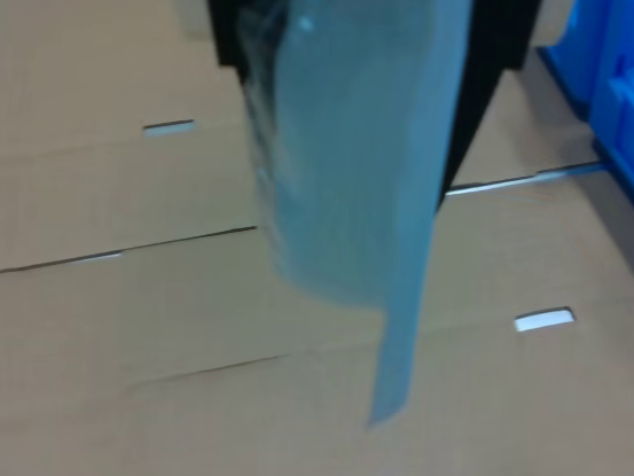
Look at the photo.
Q: Range to pixel (459,295)?
A: About 329 mm from the camera.
Q: Range to pixel (157,272)?
A: About 338 mm from the camera.
Q: Range to pixel (347,405)?
A: About 296 mm from the camera.
Q: Range to pixel (560,162)?
A: About 381 mm from the camera.
Q: Range to pixel (243,354)?
A: About 311 mm from the camera.
